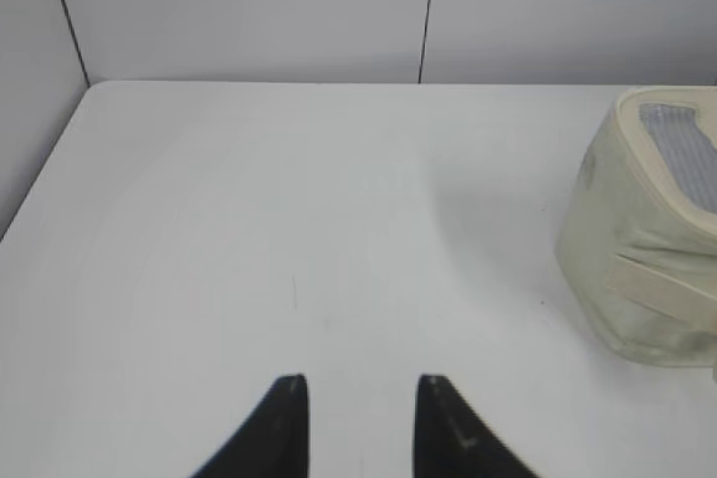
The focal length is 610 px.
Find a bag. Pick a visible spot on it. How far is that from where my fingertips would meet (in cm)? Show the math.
Where the fingertips would meet: pixel (361, 430), depth ≈ 12.0 cm
Bag: pixel (659, 227), depth ≈ 37.1 cm
Ahead = object depth − fingertip depth = 37.1 − 12.0 = 25.1 cm
Right of the fingertips ≈ 18.5 cm
Down from the fingertips ≈ -4.9 cm
Straight-line distance = √(ahead² + right² + down²) = √(25.1² + 18.5² + (-4.9)²) = 31.6 cm
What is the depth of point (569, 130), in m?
0.655
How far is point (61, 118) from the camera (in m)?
0.657
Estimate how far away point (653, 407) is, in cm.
41.4
